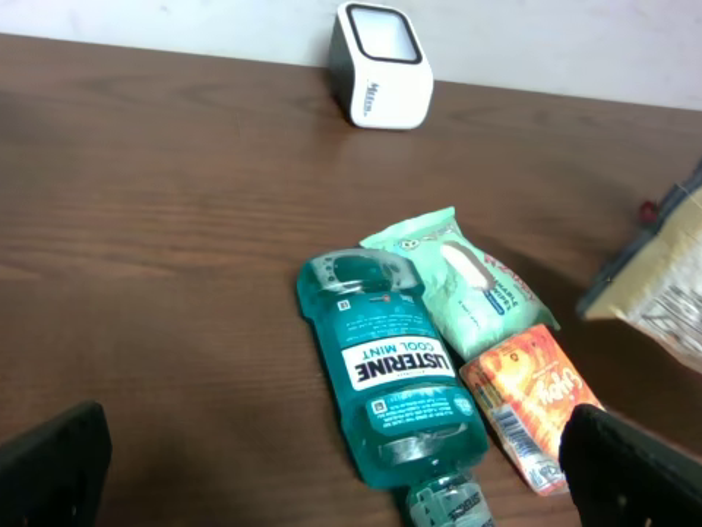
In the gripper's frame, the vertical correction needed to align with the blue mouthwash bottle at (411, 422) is 0.084 m down.
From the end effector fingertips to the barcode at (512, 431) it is 0.178 m.
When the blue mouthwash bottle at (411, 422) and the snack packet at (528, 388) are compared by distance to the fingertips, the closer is the blue mouthwash bottle.
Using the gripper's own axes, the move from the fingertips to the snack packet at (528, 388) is 0.099 m right, 0.089 m down and 0.116 m forward.
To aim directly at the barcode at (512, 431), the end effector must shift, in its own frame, down.
